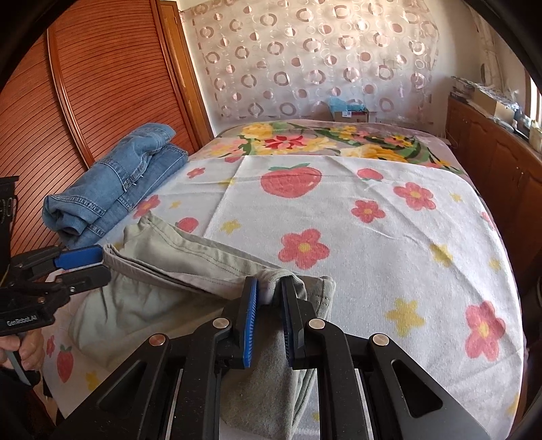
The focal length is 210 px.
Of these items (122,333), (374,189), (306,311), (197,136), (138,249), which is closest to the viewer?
(306,311)

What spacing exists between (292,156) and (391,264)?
0.237 metres

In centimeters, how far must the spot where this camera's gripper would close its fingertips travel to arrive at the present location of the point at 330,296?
4.4

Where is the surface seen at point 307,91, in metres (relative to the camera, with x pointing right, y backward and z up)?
(0.346, -1.595, 1.305)

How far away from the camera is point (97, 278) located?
0.122m

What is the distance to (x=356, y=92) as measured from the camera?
1461mm

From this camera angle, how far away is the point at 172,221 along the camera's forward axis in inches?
10.08

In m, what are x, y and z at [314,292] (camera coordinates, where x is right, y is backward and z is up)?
(0.032, -0.144, -0.043)

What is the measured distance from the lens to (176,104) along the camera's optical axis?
1.019 m

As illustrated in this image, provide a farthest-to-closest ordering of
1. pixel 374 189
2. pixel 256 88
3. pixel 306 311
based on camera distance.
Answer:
pixel 256 88
pixel 374 189
pixel 306 311

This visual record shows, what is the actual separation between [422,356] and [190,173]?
0.414m

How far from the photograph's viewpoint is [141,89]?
2.453ft

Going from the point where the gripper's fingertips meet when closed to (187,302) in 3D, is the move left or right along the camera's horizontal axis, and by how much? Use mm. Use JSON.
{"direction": "left", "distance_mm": 66}

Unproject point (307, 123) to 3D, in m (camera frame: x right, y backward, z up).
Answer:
(0.237, -1.194, 0.696)

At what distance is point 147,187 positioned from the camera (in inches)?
12.08

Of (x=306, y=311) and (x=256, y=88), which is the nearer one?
(x=306, y=311)

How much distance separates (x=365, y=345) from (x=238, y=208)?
0.704ft

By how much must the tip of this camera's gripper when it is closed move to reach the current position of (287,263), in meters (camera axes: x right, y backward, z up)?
(0.014, -0.052, 0.010)

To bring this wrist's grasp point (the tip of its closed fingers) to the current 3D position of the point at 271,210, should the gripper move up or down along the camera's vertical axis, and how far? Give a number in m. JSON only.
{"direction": "up", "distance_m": 0.062}

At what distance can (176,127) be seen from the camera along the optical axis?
3.493 feet

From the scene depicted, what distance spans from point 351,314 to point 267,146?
103.4 centimetres

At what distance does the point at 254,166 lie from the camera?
1.068ft

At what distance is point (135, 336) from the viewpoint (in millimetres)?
133

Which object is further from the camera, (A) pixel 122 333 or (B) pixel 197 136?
(B) pixel 197 136

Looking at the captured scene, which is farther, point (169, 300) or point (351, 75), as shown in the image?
point (351, 75)

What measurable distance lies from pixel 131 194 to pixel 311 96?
1.901 metres

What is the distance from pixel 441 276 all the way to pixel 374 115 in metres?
1.956
